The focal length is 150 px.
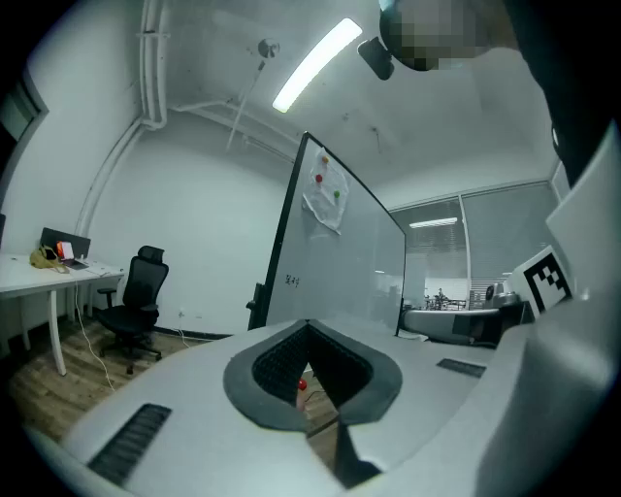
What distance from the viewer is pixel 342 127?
6.886 ft

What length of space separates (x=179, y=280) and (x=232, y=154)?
6.838ft

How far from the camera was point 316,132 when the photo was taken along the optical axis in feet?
7.451

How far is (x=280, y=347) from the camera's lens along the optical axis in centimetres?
7.4

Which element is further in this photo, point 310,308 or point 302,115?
point 302,115

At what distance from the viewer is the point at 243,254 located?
211.8 cm

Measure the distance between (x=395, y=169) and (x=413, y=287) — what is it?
2.044m

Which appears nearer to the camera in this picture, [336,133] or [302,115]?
[302,115]

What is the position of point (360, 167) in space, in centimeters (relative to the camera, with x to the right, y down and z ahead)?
(108.2, -172.8, 277.0)

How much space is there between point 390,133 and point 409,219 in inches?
62.12

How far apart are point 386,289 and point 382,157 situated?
9.015 feet

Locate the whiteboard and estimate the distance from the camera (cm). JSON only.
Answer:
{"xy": [340, 261], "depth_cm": 55.3}

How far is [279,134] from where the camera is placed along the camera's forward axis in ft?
7.034

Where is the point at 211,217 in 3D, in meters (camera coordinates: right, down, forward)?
(-1.401, -0.444, 1.840)

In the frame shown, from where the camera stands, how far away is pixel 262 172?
235.0 cm

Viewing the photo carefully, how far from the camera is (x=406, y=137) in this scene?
195.0 centimetres

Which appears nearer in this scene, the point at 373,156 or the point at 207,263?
the point at 207,263

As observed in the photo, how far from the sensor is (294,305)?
0.408 m
